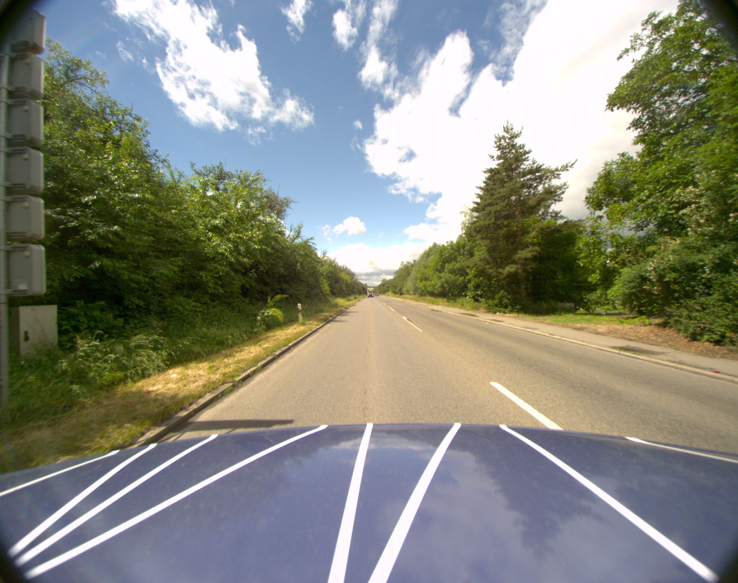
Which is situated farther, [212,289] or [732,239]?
[212,289]

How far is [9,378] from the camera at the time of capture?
4.17 m

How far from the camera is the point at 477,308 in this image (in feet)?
67.4

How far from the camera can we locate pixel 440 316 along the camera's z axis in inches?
729

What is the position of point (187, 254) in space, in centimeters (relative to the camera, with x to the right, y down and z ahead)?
(-693, -151, 982)

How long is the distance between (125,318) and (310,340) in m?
5.36

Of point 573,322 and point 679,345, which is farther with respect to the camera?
point 573,322

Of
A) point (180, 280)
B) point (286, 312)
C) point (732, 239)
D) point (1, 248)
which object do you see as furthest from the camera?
point (286, 312)

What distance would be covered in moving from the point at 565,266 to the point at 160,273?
2359 cm

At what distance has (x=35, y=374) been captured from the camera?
433 cm

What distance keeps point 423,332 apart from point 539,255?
13866 mm

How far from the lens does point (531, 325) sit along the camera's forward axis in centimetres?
1240

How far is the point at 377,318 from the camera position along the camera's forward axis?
17.2m

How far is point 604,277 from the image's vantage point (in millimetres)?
13841

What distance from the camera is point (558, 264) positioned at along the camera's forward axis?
1898cm

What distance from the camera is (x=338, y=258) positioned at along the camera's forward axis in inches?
2037

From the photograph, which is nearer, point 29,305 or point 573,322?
point 29,305

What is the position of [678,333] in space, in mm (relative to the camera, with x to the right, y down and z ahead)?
(8728, 1107, 7333)

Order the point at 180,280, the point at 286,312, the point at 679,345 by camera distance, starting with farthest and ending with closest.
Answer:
the point at 286,312 → the point at 180,280 → the point at 679,345

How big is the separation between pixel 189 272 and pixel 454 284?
23682mm

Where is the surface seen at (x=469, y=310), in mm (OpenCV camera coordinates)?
(8168, 1350, 21444)

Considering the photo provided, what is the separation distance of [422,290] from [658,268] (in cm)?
4350

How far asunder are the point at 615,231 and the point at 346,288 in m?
51.5
